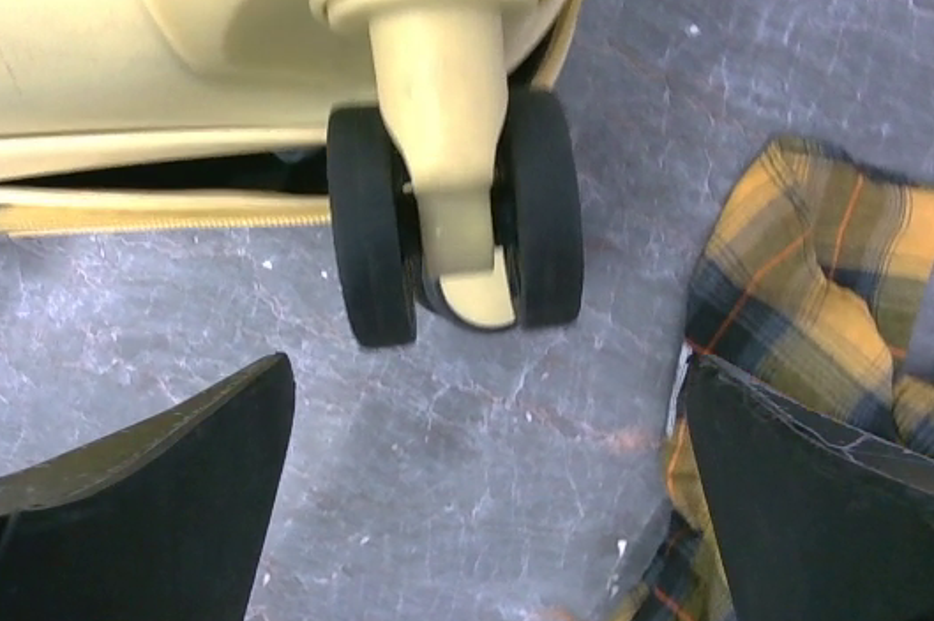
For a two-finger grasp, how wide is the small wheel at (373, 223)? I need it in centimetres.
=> 1.6cm
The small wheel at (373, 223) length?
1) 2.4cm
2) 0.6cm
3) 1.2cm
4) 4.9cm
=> 4
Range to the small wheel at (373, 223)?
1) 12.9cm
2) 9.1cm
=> 1
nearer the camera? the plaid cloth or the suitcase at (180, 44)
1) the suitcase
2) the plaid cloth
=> 1
